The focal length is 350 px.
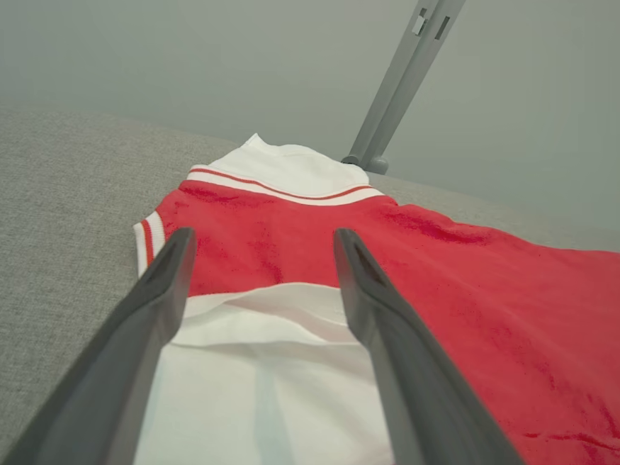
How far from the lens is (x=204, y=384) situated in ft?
0.455

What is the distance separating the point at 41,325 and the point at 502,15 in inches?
25.27

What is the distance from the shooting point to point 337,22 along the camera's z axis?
19.80 inches

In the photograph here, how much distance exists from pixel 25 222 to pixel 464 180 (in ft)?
2.349

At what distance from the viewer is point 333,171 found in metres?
0.297

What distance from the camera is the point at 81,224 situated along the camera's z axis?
173 mm

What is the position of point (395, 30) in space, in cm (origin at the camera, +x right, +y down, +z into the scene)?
(12.7, -30.1, 52.5)

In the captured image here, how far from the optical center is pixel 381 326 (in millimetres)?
79

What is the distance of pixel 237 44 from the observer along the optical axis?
1.627 ft

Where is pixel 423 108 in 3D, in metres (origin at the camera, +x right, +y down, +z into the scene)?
(0.187, -0.207, 0.604)

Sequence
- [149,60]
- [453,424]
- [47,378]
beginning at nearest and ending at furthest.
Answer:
[453,424] → [47,378] → [149,60]

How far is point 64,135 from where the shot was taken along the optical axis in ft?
0.745

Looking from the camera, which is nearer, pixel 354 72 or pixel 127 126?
pixel 127 126

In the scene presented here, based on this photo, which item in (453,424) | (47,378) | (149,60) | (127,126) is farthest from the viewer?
(149,60)

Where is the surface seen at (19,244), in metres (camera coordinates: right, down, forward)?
(-0.143, 0.007, 0.150)

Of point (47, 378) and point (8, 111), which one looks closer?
point (47, 378)

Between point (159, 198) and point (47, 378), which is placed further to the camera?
point (159, 198)

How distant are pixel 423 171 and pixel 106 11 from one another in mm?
587

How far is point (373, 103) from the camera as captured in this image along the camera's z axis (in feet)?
1.978

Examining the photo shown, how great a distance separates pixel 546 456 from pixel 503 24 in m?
0.558

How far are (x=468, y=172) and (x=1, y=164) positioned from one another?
2.346 ft

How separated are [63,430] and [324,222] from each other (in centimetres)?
19.9

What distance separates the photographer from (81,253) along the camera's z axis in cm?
16.1
